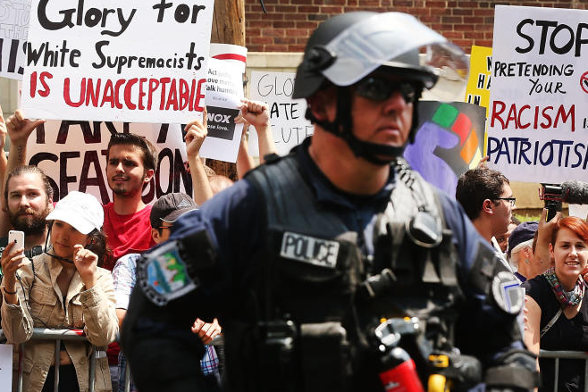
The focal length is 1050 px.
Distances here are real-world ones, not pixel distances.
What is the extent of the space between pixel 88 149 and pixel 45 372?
6.45ft

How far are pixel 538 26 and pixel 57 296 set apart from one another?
3511 millimetres

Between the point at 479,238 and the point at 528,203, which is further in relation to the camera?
the point at 528,203

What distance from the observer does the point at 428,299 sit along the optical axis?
249 centimetres

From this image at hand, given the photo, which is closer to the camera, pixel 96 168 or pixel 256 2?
pixel 96 168

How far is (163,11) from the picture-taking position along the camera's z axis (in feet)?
20.7

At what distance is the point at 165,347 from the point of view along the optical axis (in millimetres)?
2442

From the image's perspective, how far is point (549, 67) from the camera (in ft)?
21.4

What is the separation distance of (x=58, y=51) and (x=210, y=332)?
2.37 m

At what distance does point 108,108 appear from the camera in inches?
242

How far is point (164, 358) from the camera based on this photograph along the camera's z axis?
2425 millimetres

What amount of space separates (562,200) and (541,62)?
1234 millimetres

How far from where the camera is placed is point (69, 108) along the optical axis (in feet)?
20.0

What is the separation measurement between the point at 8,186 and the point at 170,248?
3.10m

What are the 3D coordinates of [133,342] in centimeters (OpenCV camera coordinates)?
(-38, 35, 249)

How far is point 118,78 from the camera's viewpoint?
20.3 ft

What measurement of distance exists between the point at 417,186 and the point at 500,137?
12.9 ft

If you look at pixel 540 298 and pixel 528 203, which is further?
pixel 528 203

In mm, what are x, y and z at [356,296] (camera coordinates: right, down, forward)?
(145, 236, 2439)

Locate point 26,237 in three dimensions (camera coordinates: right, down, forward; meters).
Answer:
(-1.34, 0.21, 5.32)

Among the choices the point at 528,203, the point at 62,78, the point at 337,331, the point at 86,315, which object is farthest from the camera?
the point at 528,203

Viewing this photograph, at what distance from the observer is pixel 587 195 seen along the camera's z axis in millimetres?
5826

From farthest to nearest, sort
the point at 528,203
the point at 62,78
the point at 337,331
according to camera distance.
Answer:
1. the point at 528,203
2. the point at 62,78
3. the point at 337,331
